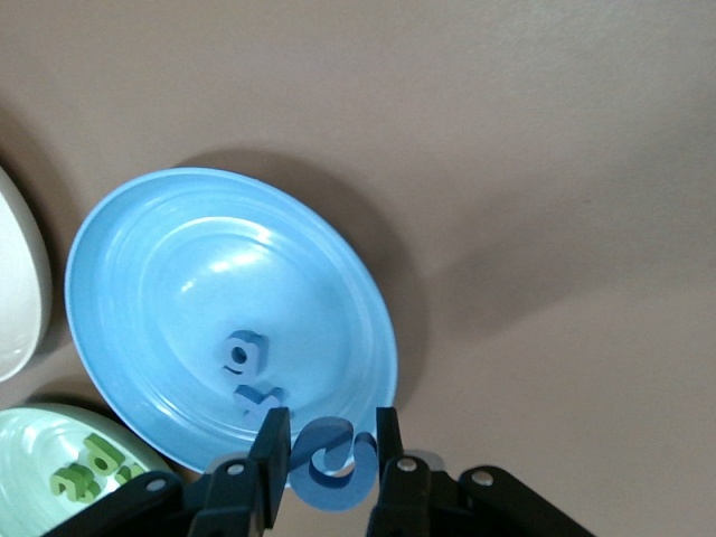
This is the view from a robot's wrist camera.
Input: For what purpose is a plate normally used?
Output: Serving or holding food
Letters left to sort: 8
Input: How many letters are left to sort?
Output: There are 8 letters left to sort.
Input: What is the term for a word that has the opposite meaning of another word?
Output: An antonym
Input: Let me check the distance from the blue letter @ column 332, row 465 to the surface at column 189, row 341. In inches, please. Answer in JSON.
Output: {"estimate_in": 6}
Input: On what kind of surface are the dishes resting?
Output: A plain, light beige surface
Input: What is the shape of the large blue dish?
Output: Round
